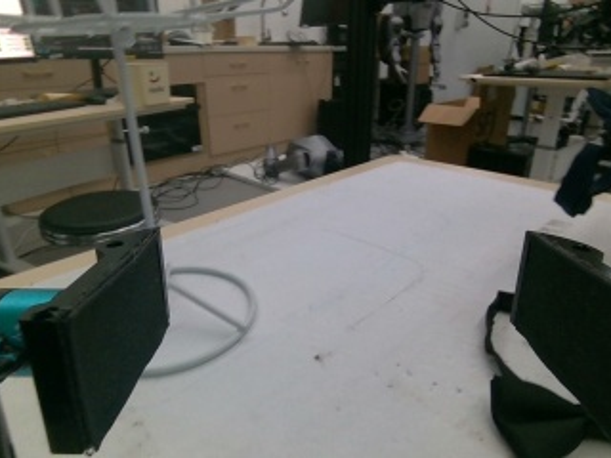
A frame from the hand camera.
[INFO] the point at (581,382) observed depth: 7.7 cm
[INFO] lens-to-point at (581,155) distance: 36.4 cm
[INFO] viewer distance to the point at (42,220): 107.6 cm
